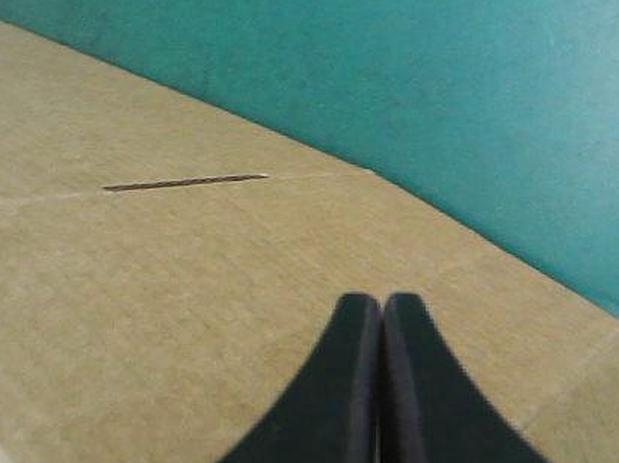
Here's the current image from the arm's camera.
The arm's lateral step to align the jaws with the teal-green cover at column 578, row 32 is seven centimetres right.
